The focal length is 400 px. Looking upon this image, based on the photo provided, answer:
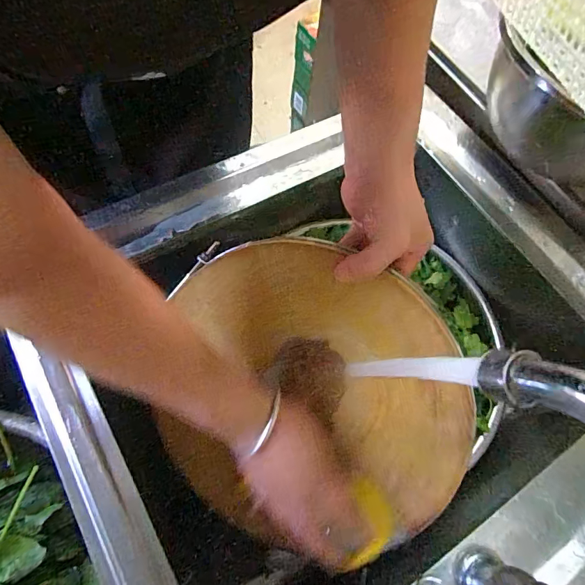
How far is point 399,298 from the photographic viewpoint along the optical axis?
34.9 cm

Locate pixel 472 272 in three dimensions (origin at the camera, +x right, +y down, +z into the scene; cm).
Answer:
(26.1, -2.9, 58.1)

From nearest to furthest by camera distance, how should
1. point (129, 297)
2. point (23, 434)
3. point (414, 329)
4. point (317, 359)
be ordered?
point (129, 297), point (414, 329), point (317, 359), point (23, 434)

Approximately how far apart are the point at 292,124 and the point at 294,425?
3.682ft

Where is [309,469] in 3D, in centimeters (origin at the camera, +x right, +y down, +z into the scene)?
(1.6, 16.8, 38.2)

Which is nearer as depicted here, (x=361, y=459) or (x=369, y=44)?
(x=369, y=44)

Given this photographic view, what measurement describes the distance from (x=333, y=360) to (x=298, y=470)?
111 millimetres

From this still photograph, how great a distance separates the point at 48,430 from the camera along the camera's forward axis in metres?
0.363

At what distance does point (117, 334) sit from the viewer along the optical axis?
0.962ft

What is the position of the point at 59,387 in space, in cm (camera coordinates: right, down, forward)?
(-21.8, 8.9, 37.5)

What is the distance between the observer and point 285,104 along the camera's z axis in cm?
128.1

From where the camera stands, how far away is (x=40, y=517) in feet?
1.383

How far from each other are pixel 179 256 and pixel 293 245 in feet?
0.564

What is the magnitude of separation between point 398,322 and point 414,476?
14.1 cm

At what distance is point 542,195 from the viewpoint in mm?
524

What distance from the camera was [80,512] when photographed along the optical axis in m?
0.339

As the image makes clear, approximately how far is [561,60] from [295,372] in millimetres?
381

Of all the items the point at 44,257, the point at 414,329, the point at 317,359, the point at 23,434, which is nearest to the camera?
the point at 44,257

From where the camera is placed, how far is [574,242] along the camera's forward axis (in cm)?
49.3

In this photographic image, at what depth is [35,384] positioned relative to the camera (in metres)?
0.378

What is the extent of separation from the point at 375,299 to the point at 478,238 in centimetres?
28.4

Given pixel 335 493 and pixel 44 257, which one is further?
pixel 335 493

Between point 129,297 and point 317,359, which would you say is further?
point 317,359
